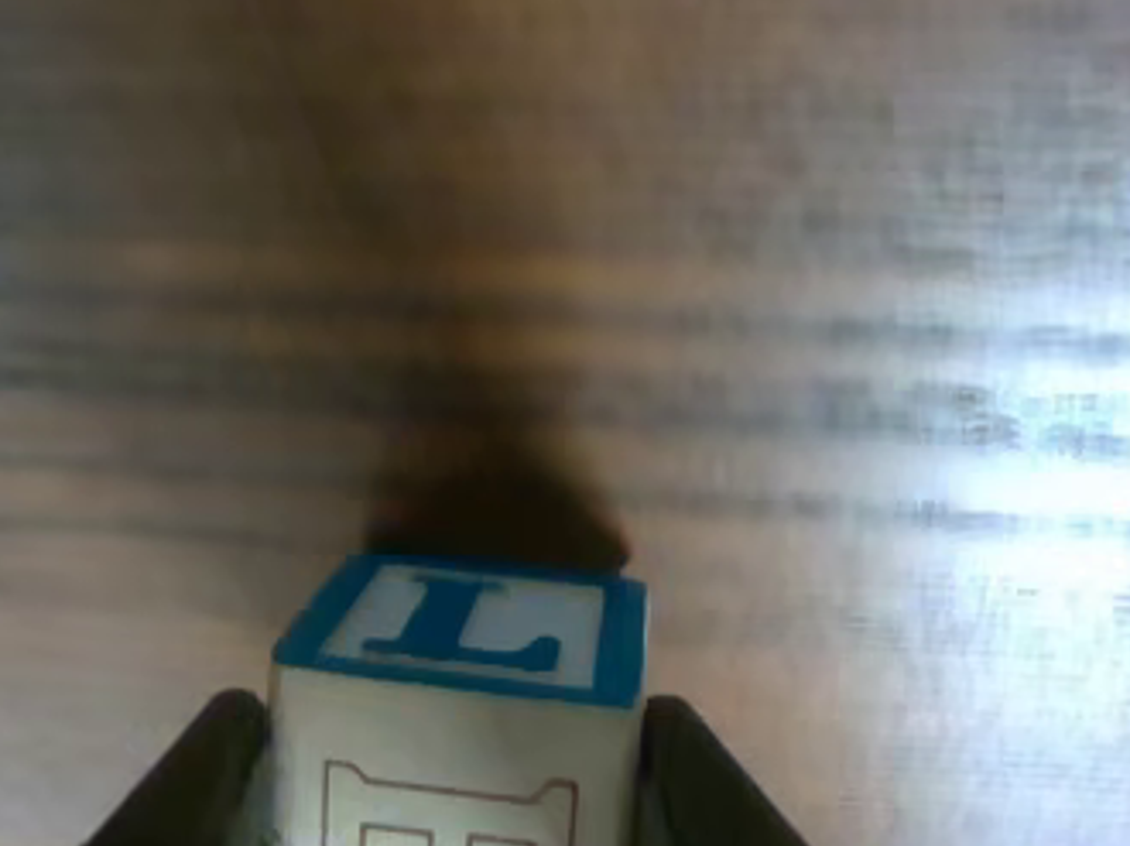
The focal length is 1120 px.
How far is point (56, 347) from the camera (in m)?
0.108
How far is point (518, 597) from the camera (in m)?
0.103
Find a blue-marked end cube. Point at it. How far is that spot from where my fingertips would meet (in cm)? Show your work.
Where the fingertips would meet: at (443, 754), depth: about 9.5 cm
Blue-marked end cube: at (467, 625), depth: about 9.6 cm
Ahead = object depth - fingertip depth = 9.6 - 9.5 = 0.1 cm
Right of the fingertips: about 0.2 cm
Down from the fingertips: about -1.1 cm
Straight-line distance = sqrt(ahead^2 + right^2 + down^2) = sqrt(0.1^2 + 0.2^2 + (-1.1)^2) = 1.1 cm
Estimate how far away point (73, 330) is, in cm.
10.6
